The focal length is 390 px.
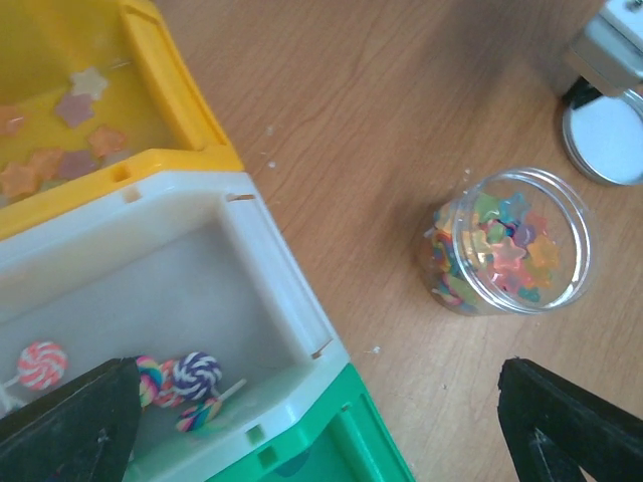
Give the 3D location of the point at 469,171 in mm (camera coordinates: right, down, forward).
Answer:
(111, -52, 286)

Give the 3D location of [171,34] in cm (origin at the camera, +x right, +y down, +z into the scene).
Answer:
(-10.0, -14.3, 26.6)

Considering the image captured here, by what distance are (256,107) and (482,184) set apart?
0.154m

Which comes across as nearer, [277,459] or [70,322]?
[277,459]

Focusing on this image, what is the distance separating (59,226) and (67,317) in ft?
0.283

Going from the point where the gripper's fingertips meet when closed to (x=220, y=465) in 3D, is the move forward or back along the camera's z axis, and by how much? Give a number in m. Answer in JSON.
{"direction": "forward", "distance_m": 0.054}

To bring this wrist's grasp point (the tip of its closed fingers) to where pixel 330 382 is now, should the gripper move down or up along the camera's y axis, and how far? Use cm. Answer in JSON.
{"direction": "down", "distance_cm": 3.2}

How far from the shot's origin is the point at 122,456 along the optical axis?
0.087 meters

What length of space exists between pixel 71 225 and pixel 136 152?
3.79 inches

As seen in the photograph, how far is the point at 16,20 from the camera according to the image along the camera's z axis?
0.194 metres

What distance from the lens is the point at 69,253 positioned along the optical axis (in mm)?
170

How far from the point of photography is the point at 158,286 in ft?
0.754

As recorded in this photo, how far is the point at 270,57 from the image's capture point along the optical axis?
0.904 ft

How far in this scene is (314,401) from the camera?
0.171 metres

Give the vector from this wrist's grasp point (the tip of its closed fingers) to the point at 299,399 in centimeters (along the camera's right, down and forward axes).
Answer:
(-0.8, 3.1, 6.9)

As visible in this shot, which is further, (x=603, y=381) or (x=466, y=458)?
(x=603, y=381)

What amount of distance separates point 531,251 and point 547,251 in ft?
0.037

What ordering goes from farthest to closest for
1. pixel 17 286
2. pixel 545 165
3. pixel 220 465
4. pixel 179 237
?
pixel 545 165, pixel 179 237, pixel 17 286, pixel 220 465

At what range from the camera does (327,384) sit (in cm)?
18.5

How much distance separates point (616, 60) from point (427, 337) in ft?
0.607

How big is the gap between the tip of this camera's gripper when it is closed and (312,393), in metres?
0.085

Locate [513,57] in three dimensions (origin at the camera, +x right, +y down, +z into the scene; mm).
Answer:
(158, -149, 314)

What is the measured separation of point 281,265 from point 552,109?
0.258 metres

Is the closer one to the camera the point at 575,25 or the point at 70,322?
the point at 70,322

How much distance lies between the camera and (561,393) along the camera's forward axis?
0.237 feet

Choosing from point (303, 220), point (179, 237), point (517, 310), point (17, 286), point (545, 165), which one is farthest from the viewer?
point (545, 165)

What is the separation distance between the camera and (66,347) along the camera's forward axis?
0.215 metres
